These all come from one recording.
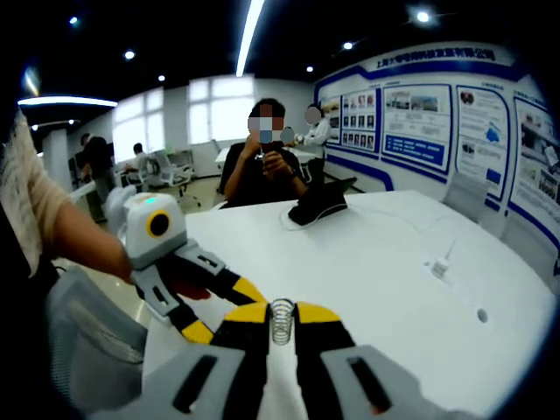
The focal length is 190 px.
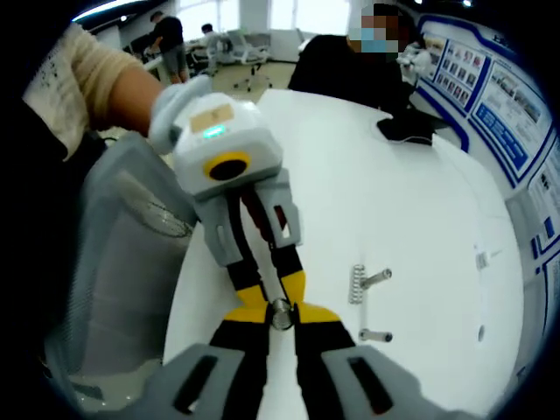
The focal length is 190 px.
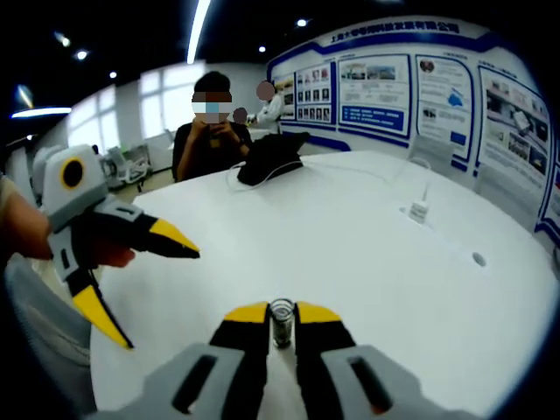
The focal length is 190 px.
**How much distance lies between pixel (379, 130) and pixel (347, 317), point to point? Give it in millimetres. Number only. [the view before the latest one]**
467

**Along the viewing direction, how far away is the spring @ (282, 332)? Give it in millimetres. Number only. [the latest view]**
122

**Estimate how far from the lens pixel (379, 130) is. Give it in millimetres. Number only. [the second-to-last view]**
419

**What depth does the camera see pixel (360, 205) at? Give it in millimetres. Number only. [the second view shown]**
284

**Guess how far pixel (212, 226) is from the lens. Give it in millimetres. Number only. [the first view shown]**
530

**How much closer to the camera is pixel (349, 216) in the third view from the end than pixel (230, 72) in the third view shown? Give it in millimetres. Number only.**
2729

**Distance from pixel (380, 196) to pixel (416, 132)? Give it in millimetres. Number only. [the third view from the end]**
1803

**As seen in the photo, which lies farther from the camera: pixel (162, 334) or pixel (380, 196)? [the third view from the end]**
pixel (380, 196)

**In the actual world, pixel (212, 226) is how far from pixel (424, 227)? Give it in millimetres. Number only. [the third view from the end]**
708

